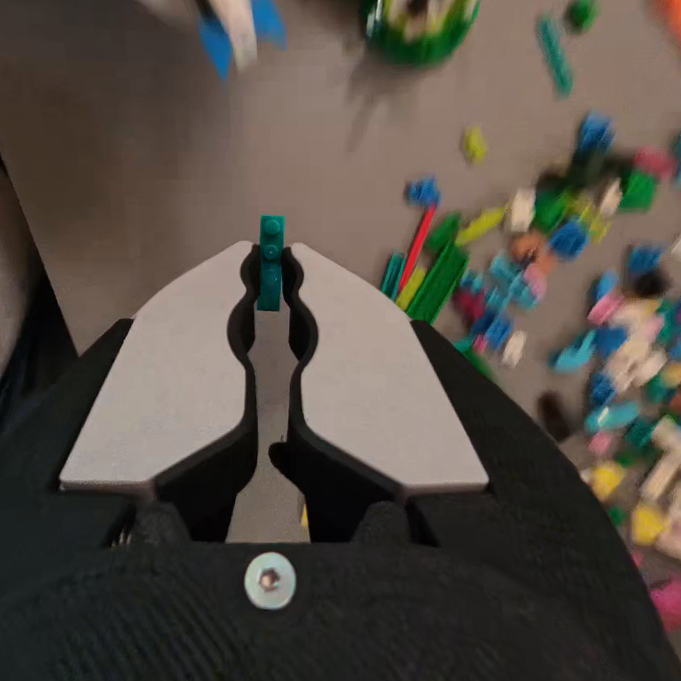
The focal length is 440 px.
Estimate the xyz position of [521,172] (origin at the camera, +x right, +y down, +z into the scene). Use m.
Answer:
(0.102, -0.100, 0.262)

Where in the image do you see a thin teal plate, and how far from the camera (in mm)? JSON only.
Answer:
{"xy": [270, 262], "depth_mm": 134}

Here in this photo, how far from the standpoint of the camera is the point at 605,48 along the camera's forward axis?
27.0 centimetres

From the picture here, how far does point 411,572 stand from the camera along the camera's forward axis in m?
0.057

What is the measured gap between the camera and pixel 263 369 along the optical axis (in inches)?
9.20

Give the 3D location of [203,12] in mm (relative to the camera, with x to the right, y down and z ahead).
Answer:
(-45, -107, 124)

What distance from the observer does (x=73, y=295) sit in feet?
0.682

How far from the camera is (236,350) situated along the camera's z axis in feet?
0.298

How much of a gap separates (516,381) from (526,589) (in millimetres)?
218

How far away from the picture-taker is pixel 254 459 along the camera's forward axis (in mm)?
80

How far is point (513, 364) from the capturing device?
264mm

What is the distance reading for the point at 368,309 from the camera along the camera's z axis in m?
0.101

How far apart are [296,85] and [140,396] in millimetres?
218
